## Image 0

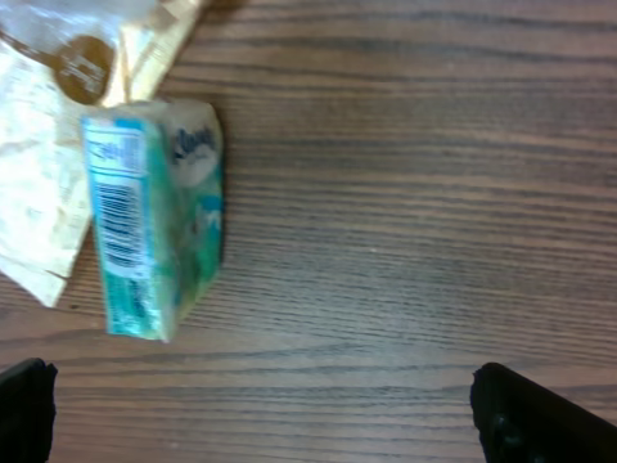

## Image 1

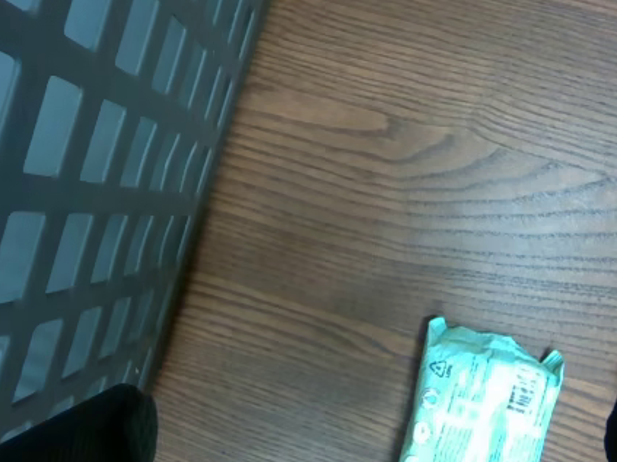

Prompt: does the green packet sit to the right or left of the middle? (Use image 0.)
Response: left

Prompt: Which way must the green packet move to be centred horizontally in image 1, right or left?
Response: left

